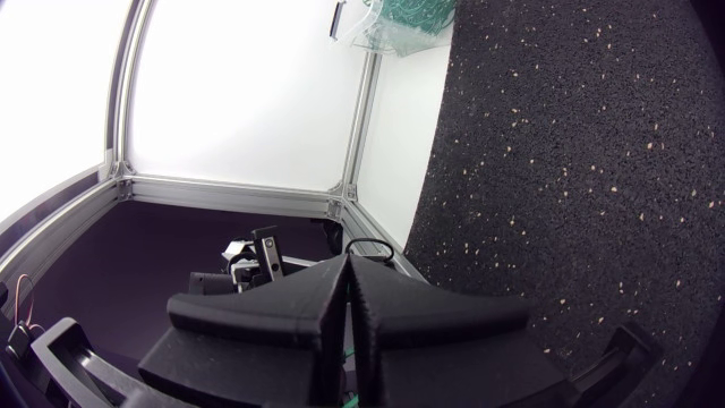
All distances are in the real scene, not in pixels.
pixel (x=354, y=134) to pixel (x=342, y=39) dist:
13 in
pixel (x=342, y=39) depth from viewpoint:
18 in
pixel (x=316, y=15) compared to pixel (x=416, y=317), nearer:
pixel (x=416, y=317)
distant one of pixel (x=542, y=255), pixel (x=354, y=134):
pixel (x=354, y=134)
